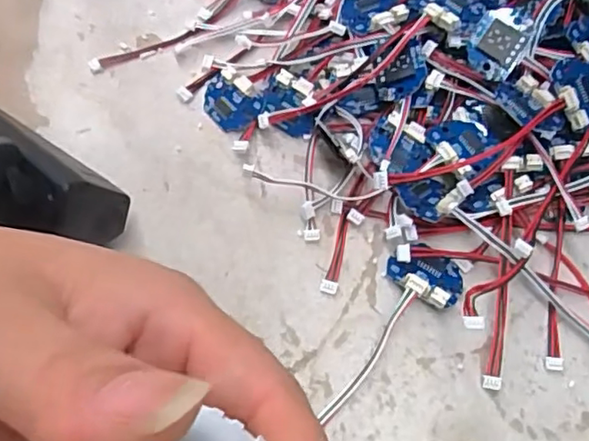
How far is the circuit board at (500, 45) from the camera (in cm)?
24.3
